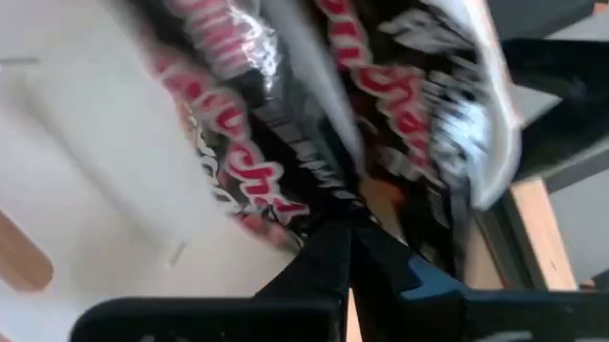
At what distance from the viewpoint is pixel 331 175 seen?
103 millimetres

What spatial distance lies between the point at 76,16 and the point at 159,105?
0.055 metres

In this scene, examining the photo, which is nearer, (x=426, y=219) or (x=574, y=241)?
(x=426, y=219)

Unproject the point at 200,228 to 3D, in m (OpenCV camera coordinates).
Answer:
(-0.063, 0.035, 0.207)

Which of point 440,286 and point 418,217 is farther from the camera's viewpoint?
point 418,217

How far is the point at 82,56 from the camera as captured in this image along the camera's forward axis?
0.570 feet

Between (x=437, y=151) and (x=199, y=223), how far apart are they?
0.514 feet

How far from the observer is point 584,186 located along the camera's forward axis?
1.104 m

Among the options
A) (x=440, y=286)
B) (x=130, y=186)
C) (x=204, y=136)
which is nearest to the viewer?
(x=440, y=286)

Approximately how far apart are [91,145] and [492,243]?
23.4 centimetres

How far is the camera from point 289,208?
109 millimetres

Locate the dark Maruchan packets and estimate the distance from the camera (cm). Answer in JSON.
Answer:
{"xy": [319, 116], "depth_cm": 9.6}

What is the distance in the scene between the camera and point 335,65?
9.0 cm

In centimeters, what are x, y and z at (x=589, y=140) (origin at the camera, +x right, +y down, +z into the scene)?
(11.9, -1.3, 13.6)

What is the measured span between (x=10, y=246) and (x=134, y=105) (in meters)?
0.084

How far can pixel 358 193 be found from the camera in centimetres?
10.6

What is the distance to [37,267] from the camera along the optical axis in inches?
5.95

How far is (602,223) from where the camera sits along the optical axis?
3.763ft
